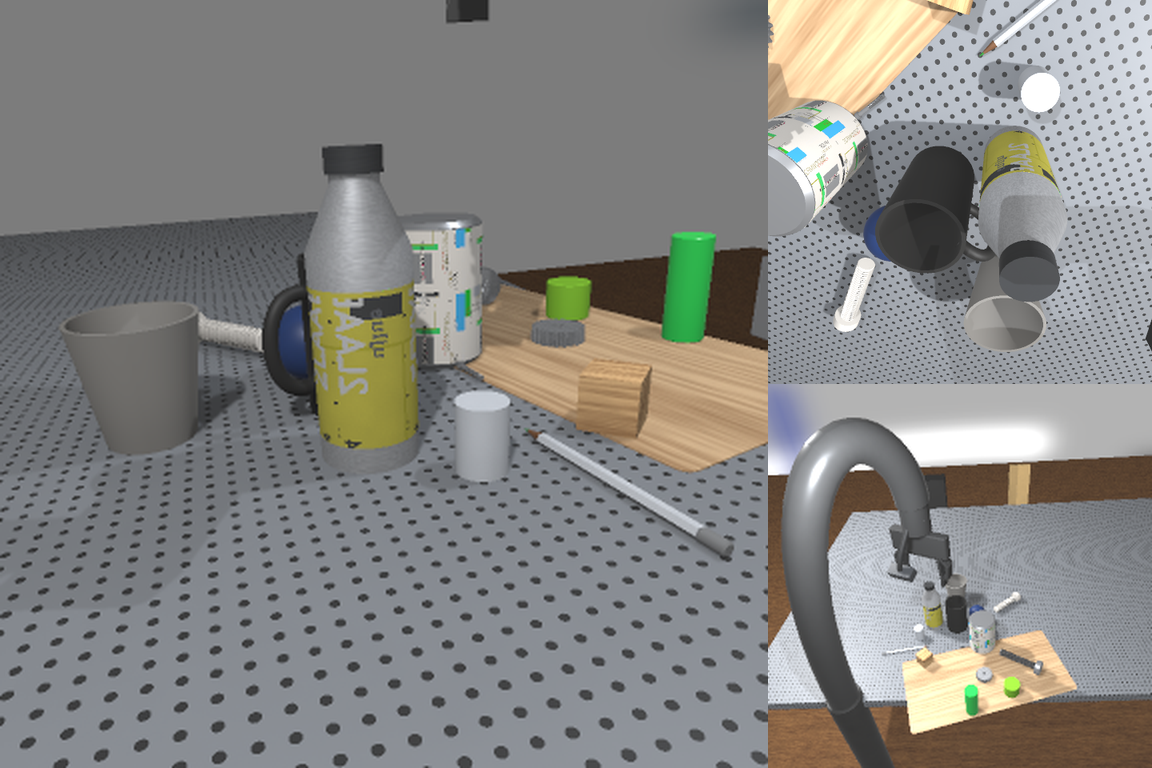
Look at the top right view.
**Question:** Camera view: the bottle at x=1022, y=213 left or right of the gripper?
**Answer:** Right.

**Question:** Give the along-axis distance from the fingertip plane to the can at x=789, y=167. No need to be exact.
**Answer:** 0.12 meters.

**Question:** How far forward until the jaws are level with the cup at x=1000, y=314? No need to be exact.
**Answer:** 0.19 meters.

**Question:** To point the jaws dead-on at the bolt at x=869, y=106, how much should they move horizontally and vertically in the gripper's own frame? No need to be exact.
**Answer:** Left: 0.10 meters and up: 0.00 meters.

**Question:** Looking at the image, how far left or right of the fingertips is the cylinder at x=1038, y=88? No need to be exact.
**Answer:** Right: 0.04 meters.

